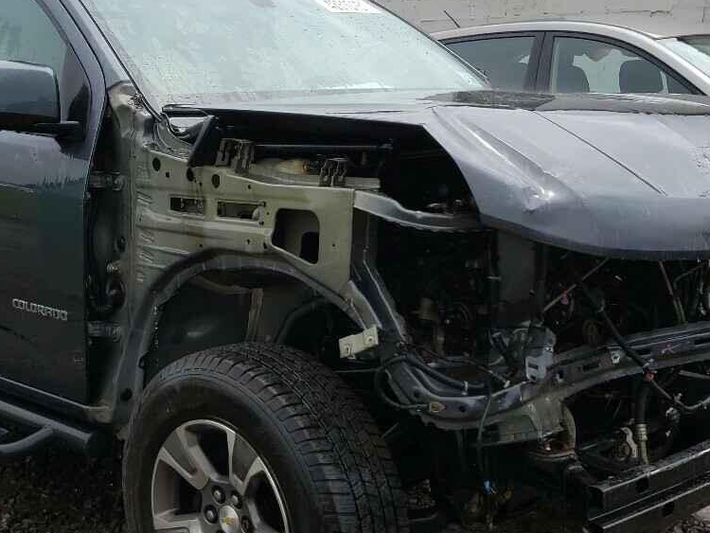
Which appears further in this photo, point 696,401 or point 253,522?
point 696,401

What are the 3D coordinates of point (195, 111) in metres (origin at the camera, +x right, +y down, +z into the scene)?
(-0.43, -0.42, 2.81)

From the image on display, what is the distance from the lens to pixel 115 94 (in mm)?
2957

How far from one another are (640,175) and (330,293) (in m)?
0.77

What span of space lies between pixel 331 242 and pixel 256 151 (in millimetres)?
390

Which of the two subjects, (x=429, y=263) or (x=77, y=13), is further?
(x=77, y=13)

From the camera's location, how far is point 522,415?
2356 millimetres

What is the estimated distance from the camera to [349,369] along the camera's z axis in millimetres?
2786

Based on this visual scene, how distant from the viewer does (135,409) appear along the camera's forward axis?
9.17 feet

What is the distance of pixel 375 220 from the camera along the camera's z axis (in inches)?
98.7

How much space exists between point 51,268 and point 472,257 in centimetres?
128

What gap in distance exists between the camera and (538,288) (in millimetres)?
2486

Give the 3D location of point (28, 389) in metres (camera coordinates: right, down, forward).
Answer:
(-1.03, 0.39, 3.26)

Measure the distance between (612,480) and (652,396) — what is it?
0.62 meters

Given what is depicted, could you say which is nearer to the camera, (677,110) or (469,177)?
(469,177)

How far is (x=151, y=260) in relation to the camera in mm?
2912

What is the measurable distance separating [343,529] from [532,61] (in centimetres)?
413

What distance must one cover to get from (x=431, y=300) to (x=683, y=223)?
0.60 metres

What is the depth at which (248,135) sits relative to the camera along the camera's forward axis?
2.71 m

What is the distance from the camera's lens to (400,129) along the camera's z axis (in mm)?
2451

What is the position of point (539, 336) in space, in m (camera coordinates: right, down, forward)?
(0.41, 0.16, 2.45)
